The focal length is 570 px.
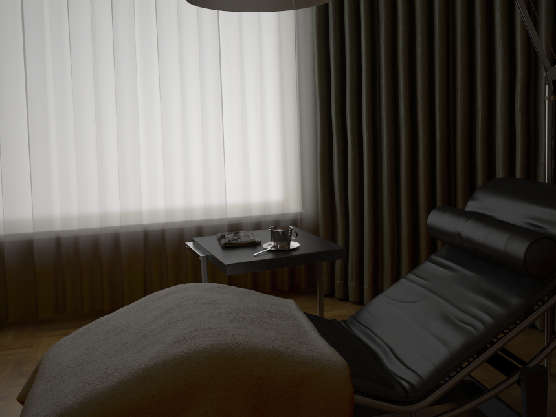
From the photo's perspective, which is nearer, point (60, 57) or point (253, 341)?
point (253, 341)

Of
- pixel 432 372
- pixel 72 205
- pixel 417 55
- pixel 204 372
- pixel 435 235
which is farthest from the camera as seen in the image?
pixel 72 205

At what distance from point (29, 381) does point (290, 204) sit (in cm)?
179

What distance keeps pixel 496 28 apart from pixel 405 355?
1711 millimetres

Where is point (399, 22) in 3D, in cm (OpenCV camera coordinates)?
(62, -95, 282)

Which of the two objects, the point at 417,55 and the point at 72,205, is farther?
the point at 72,205

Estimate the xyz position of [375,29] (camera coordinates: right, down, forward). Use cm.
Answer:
(52, -95, 295)

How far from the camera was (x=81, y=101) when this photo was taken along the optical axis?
295 centimetres

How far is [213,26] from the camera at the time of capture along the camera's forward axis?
3.04 metres

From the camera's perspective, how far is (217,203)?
3197mm

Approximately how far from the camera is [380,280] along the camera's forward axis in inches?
124

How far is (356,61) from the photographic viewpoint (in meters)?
2.99

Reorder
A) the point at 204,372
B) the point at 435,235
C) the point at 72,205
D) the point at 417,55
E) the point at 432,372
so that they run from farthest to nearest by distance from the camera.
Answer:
the point at 72,205 > the point at 417,55 > the point at 435,235 > the point at 432,372 > the point at 204,372

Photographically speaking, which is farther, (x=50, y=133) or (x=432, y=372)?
(x=50, y=133)

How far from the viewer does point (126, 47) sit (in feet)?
9.70

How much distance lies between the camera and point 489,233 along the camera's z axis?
1749 mm

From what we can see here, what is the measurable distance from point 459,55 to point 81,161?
1.99 metres

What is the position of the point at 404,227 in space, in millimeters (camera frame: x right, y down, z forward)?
(659, 100, 2975)

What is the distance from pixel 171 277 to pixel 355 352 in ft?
5.42

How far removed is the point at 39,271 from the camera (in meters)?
3.01

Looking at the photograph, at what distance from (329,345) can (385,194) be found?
1521mm

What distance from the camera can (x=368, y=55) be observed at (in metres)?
2.92

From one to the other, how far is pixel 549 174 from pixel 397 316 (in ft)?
2.76
